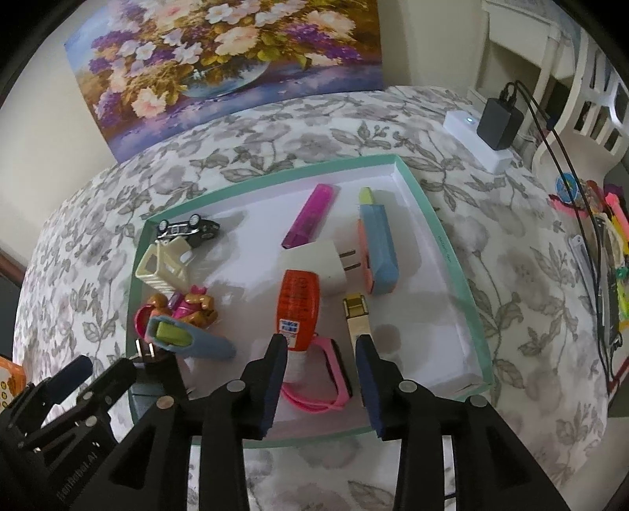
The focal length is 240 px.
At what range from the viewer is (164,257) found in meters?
0.18

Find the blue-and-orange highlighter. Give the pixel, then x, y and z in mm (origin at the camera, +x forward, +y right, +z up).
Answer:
[379,251], at (164, 42, 17)

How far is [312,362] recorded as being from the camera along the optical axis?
177 millimetres

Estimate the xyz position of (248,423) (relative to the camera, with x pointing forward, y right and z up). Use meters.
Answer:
(0.065, -0.022, -0.047)

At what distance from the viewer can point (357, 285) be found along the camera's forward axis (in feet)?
0.65

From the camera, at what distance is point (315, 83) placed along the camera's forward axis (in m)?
0.33

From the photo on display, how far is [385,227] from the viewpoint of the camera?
0.563 ft

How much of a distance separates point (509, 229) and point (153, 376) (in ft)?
1.19

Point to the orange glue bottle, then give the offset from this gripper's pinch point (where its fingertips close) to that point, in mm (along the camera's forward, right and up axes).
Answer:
(299, 310), offset (22, -13, 15)

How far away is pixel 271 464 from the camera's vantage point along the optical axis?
14.7 cm

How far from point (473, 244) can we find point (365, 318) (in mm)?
142

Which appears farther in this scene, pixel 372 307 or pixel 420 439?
pixel 372 307

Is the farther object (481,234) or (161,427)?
(481,234)

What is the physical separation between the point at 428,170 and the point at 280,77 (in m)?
0.31

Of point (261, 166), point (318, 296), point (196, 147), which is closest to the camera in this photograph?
point (318, 296)

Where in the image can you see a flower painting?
(224, 59)

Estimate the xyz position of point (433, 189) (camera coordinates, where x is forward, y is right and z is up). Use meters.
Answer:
(0.237, 0.129, 0.098)

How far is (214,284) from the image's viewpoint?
8.36 inches

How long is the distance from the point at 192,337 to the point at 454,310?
0.20 meters

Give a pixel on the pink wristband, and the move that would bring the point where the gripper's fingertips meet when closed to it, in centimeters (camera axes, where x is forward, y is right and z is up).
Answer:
[326, 377], offset (4.2, 0.5, -3.9)

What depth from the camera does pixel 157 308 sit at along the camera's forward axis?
175mm
